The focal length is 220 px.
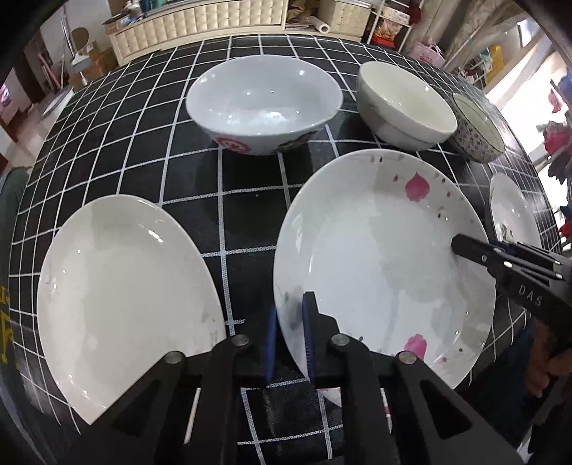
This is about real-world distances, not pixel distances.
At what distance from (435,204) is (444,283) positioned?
69mm

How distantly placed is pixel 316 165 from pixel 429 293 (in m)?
0.141

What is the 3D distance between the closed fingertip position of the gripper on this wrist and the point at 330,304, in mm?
27

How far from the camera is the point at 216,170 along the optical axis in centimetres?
16.4

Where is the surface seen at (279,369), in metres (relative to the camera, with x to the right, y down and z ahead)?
(-0.006, 0.084, 0.124)

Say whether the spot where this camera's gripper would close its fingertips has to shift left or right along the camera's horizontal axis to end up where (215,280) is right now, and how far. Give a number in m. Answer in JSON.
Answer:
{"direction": "left", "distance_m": 0.049}

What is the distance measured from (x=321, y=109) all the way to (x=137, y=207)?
0.490 ft

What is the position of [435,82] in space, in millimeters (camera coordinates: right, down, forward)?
(305, -327, 287)

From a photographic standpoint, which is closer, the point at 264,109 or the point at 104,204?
the point at 104,204

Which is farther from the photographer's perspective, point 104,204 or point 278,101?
point 278,101

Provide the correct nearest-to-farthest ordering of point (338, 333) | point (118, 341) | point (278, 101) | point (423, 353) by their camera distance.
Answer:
1. point (338, 333)
2. point (118, 341)
3. point (423, 353)
4. point (278, 101)

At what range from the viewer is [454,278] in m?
0.148

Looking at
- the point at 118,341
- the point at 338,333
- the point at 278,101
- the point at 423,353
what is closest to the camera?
the point at 338,333

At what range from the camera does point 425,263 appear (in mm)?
153

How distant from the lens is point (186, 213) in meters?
0.150

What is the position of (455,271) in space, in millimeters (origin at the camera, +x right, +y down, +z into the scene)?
(145, 28, 149)

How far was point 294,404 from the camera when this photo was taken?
0.382 ft

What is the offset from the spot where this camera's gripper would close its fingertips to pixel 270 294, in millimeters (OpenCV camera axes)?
(-12, 1, 9)

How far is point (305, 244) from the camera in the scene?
13.4 centimetres

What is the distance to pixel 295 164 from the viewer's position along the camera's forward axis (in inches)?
6.80

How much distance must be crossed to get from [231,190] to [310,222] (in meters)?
0.067

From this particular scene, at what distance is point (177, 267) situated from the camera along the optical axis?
120mm

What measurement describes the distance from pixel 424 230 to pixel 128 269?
0.233 metres

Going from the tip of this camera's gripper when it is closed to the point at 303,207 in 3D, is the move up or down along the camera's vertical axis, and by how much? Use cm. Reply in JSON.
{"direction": "up", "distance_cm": 5.4}

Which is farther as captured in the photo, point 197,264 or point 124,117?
point 124,117

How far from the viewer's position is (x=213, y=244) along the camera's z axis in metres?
0.145

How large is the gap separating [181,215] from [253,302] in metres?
0.083
